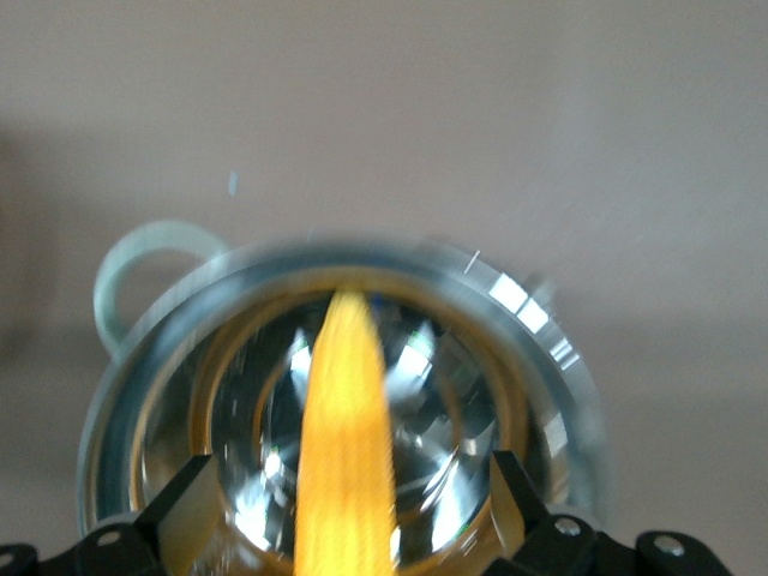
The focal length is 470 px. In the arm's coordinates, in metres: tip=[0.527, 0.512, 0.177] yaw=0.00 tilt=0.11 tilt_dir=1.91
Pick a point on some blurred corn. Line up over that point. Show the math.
Blurred corn: pixel (348, 420)
Going straight down, the gripper lands at: (360, 443)
Gap right in the image ~ -0.005 m
Gap up in the image ~ 0.008 m
Image right, in the arm's axes = (cos(yaw), sin(yaw)) = (cos(0.00), sin(0.00)) = (1.000, 0.000)
Image up, in the arm's axes = (-sin(yaw), cos(yaw)) = (0.000, 1.000)
Move = gap right * image right + gap up * image up = -0.005 * (1.000, 0.000) + 0.008 * (0.000, 1.000) = (-0.005, 0.008) m
Goal = tip + move = (0.527, 0.512) + (-0.005, 0.008) = (0.522, 0.520) m
Distance to move = sqrt((-0.005)**2 + 0.008**2) = 0.009 m
Lined up to begin with (within 0.02 m)? 0.009 < 0.02, so yes
